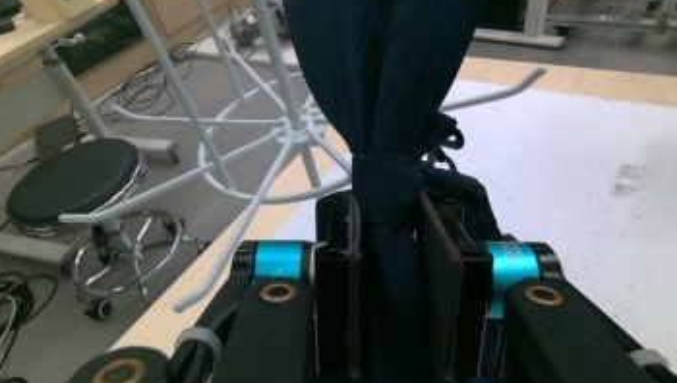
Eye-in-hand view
Give me the depth of the surface at [64, 180]. I need it in centimetres. 101.1
How far is the surface at [592, 283] to the surface at [354, 95] in centimetres? 32.9
Tell me whether the surface at [186, 126] is closer to the camera than the surface at [354, 95]. Reply YES or NO. NO.
In terms of depth, which comes first from the camera: the surface at [126, 136] or the surface at [592, 283]? surface at [592, 283]
Give the depth of the surface at [175, 240] relative to the camera. I need it in centimetres. 134.3
Is it more than 70 centimeters from the camera to the surface at [18, 382]? Reply YES or NO. YES.
How distant is the surface at [64, 180] from the surface at [175, 240] in centimetres? 40.3
What distance is there between the surface at [126, 136] and the surface at [18, 382] in centimetres? 120.5
